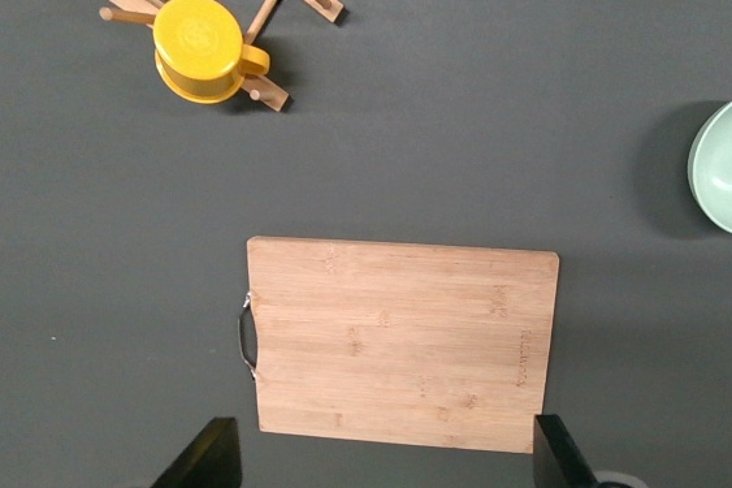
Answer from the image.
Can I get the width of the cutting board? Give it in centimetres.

Looks like 32.5 cm.

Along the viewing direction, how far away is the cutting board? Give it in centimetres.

Roughly 55.9 cm.

